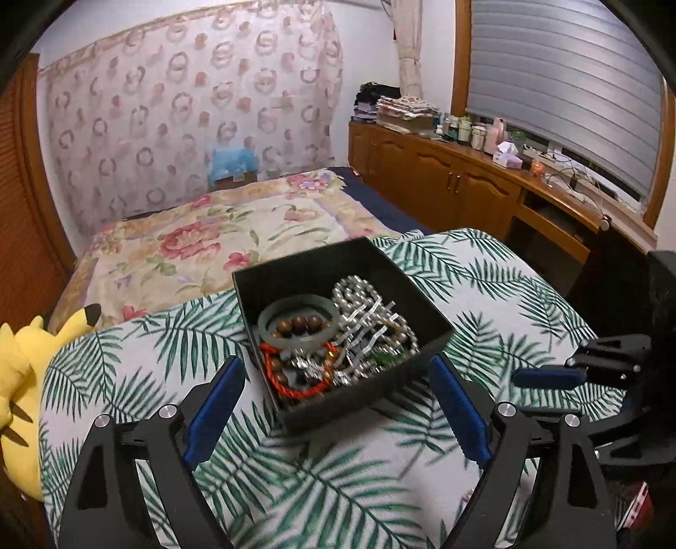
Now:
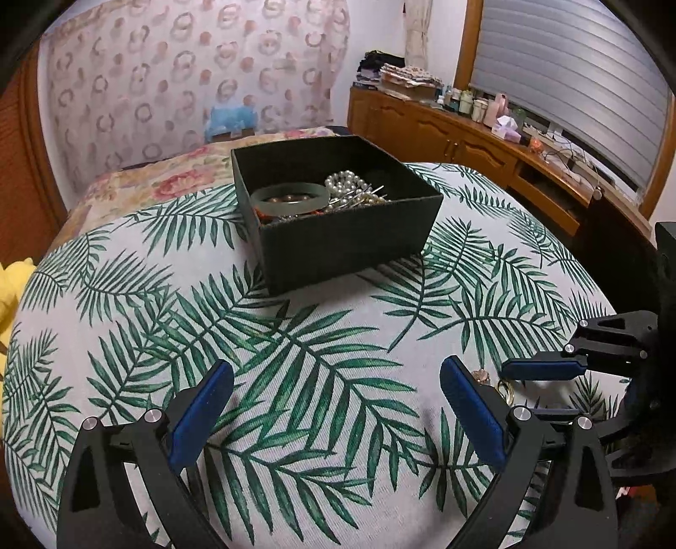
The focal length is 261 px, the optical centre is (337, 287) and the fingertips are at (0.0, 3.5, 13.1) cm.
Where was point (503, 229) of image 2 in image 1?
[514, 311]
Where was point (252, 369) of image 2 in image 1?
[284, 503]
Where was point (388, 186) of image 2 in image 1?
[399, 300]
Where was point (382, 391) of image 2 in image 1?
[392, 512]
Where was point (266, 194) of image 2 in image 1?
[273, 312]
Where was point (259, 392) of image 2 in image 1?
[292, 520]
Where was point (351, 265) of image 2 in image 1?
[364, 402]
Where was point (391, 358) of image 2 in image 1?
[401, 485]
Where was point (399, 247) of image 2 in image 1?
[410, 373]
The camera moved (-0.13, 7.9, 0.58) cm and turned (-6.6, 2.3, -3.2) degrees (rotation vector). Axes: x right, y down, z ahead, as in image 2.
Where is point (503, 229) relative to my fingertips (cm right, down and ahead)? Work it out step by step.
In image 1: (514, 311)
Lens distortion: too large to triangulate
Estimated depth: about 25.8 cm
Right of the camera: about 19.7 cm
Down from the camera: about -6.9 cm
Offset = (right, down, depth) - fingertips = (19.7, -6.9, 25.8) - (0.0, 3.5, 13.1) = (19.7, -10.4, 12.7) cm
Between the fingers? no
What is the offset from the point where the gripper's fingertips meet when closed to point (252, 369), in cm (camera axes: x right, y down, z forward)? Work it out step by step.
In image 1: (284, 503)
Lens distortion: too large to triangulate
Estimated depth: about 13.2 cm
Right of the camera: about -4.7 cm
Down from the camera: about 4.5 cm
Offset = (right, down, depth) - fingertips = (-4.7, 4.5, 13.2) - (0.0, 3.5, 13.1) = (-4.7, 1.0, 0.1) cm
Between the fingers? maybe
